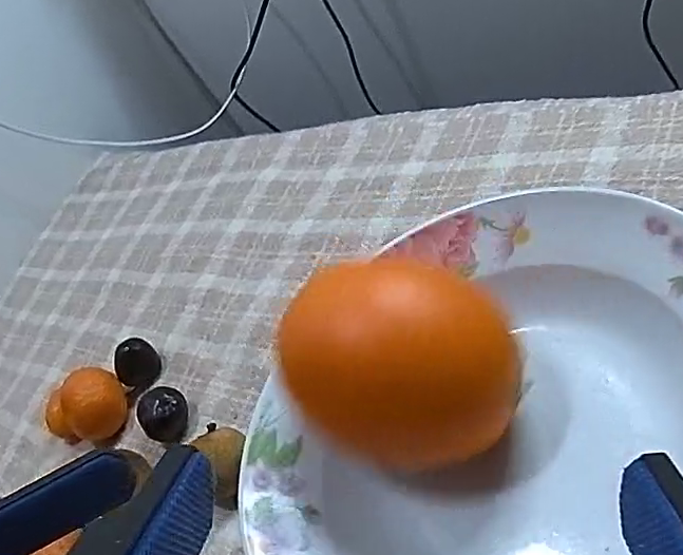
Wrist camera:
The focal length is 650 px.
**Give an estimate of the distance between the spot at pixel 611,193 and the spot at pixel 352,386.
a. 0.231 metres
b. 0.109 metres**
b.

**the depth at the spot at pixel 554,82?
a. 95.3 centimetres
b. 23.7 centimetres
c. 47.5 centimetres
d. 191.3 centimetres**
c.

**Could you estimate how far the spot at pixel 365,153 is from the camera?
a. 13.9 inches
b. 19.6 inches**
a.

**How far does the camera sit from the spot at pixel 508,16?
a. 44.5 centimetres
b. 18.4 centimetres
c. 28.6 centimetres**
a.

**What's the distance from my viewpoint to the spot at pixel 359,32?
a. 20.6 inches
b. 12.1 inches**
a.

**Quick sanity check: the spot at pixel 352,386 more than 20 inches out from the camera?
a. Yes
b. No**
b.

